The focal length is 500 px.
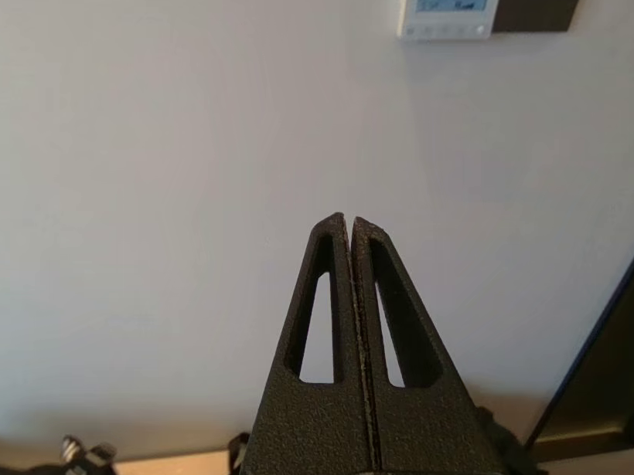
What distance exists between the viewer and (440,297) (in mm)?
714

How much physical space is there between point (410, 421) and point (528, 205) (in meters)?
0.604

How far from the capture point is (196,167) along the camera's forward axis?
52.9 centimetres

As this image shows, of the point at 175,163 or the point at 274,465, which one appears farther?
the point at 175,163

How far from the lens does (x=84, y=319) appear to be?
65.4cm

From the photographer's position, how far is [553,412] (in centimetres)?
97.3

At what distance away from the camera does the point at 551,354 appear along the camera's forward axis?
851mm

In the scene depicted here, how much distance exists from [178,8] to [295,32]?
10.3cm

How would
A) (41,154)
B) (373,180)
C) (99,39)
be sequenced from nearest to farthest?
1. (99,39)
2. (41,154)
3. (373,180)

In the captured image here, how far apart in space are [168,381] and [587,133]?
2.151 ft

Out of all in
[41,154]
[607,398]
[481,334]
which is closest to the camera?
[41,154]

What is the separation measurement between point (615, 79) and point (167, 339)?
0.628 meters

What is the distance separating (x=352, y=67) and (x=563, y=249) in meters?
0.403

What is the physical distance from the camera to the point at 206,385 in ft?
2.550

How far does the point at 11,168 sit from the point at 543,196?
59.7 centimetres

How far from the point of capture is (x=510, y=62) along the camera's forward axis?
0.497 m

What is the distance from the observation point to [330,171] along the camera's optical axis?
1.818ft

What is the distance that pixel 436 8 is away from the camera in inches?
17.62

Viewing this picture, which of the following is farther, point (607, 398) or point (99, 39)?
point (607, 398)

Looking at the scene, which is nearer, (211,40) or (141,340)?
(211,40)

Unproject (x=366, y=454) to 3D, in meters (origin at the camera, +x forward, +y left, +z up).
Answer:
(0.069, -0.007, -0.030)

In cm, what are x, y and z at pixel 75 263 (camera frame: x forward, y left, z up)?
(59.1, 28.7, -3.1)

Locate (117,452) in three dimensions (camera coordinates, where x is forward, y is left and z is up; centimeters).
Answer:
(87.5, 35.3, -38.3)
